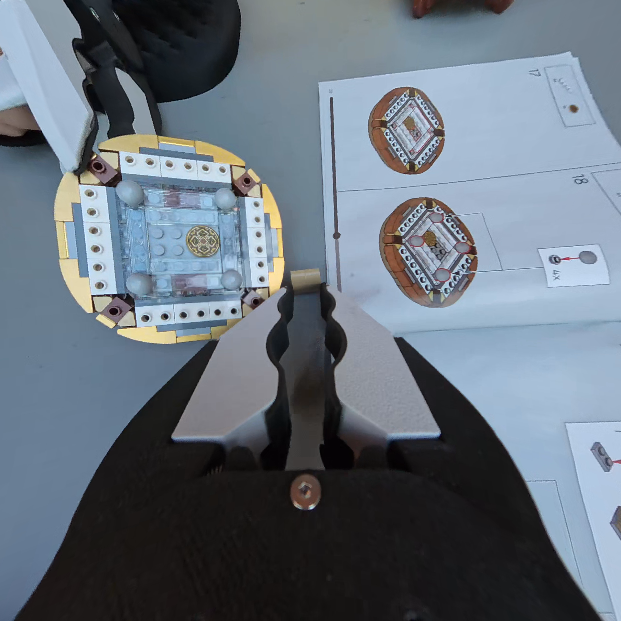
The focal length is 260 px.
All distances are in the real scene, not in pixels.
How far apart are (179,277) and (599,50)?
12.52 inches

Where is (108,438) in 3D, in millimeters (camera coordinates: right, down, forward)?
(-113, 71, 146)

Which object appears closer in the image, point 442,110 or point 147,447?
point 147,447

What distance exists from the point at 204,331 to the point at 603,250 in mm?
205

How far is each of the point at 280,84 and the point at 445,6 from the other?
14.6cm

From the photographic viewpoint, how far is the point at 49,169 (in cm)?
19.9

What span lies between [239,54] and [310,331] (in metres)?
0.236

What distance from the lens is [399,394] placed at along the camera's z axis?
7.4 cm

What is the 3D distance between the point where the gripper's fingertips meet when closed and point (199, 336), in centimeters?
6.4

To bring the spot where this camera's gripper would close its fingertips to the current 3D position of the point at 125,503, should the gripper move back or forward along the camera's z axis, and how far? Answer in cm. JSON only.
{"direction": "back", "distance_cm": 10.1}

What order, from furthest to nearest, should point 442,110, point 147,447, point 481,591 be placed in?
point 442,110
point 147,447
point 481,591

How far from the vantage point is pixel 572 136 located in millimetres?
166

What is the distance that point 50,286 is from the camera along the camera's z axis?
6.84 inches

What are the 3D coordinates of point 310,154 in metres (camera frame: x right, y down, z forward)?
(0.000, -0.109, 0.182)

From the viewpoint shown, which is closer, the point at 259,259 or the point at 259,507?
the point at 259,507

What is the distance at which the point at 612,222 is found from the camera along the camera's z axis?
13.8 centimetres

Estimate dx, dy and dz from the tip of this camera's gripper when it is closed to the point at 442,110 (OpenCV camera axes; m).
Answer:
(0.093, -0.125, 0.028)

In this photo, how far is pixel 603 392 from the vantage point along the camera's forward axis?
0.127 m

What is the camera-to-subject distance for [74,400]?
153 mm

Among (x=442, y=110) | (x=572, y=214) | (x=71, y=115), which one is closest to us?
(x=71, y=115)

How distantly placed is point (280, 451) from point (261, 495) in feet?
0.309

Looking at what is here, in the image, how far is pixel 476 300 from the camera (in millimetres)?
132

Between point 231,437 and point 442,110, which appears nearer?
point 231,437

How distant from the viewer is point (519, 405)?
130mm

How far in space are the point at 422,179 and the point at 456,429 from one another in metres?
0.157

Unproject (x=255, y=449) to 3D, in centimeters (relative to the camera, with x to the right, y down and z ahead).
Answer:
(-1.5, 3.8, 7.2)

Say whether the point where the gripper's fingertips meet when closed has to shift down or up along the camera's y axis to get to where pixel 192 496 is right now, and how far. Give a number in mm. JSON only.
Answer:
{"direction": "down", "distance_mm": 49}
